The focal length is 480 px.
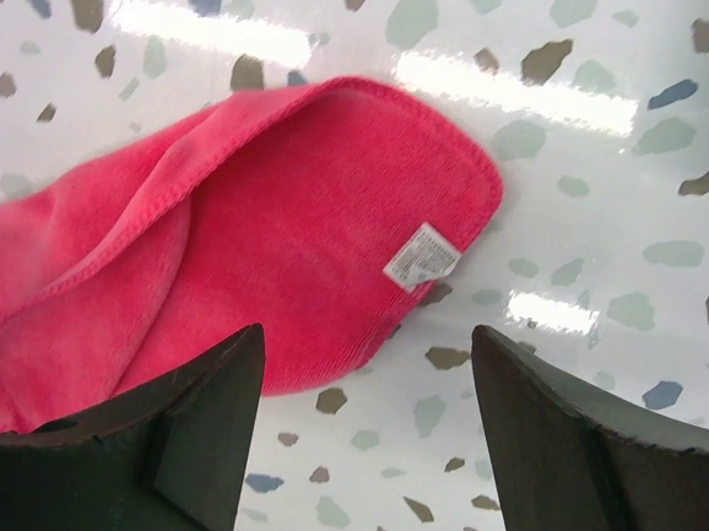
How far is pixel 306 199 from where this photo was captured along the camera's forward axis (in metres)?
0.194

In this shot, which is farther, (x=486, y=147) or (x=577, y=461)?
(x=486, y=147)

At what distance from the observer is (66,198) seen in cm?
19.9

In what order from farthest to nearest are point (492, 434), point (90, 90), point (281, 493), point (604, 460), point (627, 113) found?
point (281, 493)
point (90, 90)
point (627, 113)
point (492, 434)
point (604, 460)

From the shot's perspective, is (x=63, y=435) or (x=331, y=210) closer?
(x=63, y=435)

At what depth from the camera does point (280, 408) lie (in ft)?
0.739

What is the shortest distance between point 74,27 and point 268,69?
0.082 meters

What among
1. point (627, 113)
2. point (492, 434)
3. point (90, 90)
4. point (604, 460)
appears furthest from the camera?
point (90, 90)

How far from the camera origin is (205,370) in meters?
0.105

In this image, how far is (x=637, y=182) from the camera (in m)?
0.175

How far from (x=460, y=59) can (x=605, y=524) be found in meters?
0.157

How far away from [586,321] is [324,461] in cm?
13.5

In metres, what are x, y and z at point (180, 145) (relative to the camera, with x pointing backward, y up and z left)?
(-0.175, 0.043, 0.062)

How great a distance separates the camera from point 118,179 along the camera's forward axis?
19.6cm

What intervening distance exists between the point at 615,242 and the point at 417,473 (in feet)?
0.440

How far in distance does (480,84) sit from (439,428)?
14.5cm

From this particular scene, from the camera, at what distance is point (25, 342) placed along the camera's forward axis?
21.9cm

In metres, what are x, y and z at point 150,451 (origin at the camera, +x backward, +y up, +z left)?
(-0.073, -0.028, 0.031)

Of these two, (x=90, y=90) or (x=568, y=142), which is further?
(x=90, y=90)

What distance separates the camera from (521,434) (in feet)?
0.325

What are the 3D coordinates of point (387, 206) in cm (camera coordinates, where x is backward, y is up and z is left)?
(-18.9, 2.3, -1.3)

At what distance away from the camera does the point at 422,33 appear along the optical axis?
0.176 metres
